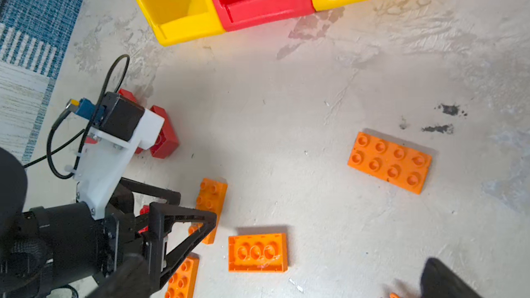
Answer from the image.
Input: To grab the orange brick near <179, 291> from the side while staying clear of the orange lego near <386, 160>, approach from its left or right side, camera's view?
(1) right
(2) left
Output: 2
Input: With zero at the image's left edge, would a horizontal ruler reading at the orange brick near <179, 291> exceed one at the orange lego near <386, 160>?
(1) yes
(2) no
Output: 2
